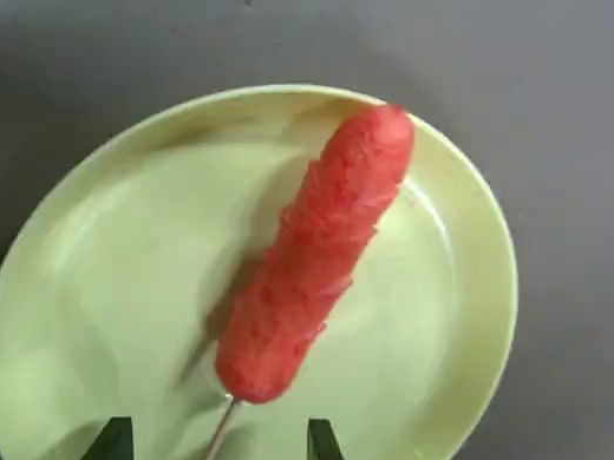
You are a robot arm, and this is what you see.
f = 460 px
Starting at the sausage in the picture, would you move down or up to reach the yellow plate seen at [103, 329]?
Down
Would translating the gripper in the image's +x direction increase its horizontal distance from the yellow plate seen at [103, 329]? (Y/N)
Y
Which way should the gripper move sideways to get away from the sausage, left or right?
Left
